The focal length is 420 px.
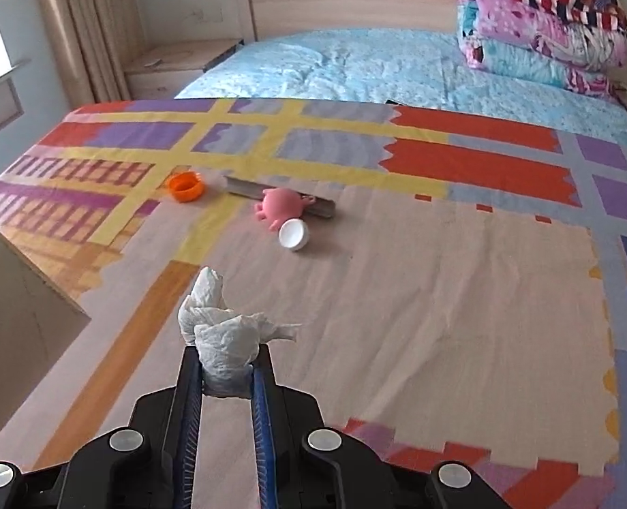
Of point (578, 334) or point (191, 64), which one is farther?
point (191, 64)

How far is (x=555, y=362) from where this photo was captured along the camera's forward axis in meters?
0.21

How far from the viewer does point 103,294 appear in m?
0.27

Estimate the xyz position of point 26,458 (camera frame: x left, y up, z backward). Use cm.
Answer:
(15.7, -11.8, -17.5)

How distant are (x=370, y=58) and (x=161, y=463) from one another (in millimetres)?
1579

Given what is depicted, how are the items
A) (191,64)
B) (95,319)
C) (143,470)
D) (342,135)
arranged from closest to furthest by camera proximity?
(143,470) < (95,319) < (342,135) < (191,64)

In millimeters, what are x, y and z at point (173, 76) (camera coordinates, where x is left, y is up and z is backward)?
(599, 807, -1682)

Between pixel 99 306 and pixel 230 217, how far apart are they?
11.9 centimetres

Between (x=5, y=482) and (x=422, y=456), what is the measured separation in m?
0.18

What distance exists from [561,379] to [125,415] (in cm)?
24.7

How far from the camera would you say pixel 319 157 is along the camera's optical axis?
1.221 ft

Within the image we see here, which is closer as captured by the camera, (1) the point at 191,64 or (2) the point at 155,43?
(1) the point at 191,64

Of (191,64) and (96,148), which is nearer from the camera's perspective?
(96,148)

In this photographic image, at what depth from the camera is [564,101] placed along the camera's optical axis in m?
1.14

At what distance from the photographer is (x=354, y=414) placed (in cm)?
20.1

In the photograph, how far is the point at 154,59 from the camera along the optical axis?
5.978 feet

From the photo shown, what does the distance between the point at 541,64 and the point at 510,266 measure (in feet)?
4.43

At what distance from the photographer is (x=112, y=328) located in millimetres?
244

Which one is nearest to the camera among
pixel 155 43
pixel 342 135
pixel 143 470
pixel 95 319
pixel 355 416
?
pixel 143 470

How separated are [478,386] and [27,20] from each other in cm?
191.5

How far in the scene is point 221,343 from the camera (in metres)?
0.11

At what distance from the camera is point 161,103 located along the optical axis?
0.50 metres

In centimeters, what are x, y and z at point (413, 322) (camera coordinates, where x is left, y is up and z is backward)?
(-5.9, -3.9, -23.9)
